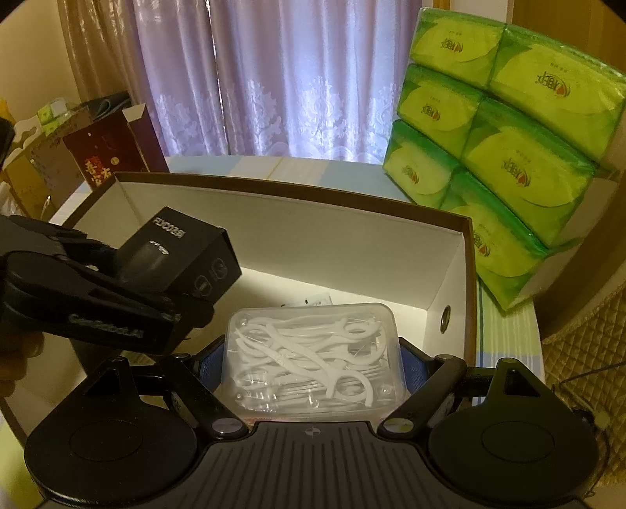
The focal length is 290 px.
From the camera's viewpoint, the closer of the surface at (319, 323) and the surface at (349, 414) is the surface at (349, 414).
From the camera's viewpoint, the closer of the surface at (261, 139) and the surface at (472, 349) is the surface at (472, 349).
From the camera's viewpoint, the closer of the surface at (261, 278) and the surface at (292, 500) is the surface at (292, 500).
